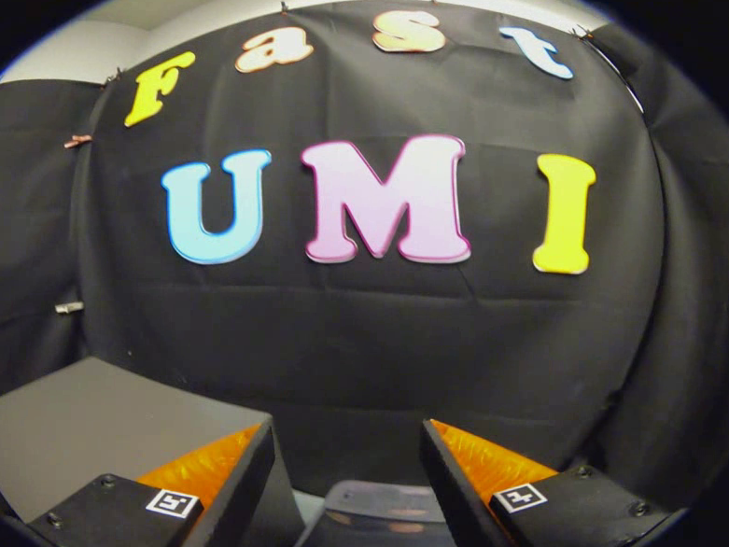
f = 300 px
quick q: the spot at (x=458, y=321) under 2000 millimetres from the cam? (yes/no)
Yes
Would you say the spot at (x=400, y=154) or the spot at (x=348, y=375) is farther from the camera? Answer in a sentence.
Looking at the spot at (x=400, y=154) and the spot at (x=348, y=375), the one further back is the spot at (x=348, y=375).
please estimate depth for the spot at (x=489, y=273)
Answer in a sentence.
In this image, the depth of the spot at (x=489, y=273) is roughly 647 millimetres.
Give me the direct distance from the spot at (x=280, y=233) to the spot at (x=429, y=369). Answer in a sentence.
The vector from the spot at (x=280, y=233) to the spot at (x=429, y=369) has a length of 522 millimetres.
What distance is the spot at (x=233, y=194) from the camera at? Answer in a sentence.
Along the camera's viewing axis, the spot at (x=233, y=194) is 671 millimetres out.
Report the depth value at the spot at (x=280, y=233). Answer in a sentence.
Looking through the camera, the spot at (x=280, y=233) is about 681 millimetres away.
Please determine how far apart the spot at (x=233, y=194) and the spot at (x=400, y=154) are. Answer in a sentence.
As the crow flies, the spot at (x=233, y=194) to the spot at (x=400, y=154) is 412 millimetres.
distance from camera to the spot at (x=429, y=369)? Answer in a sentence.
The depth of the spot at (x=429, y=369) is 700 millimetres.
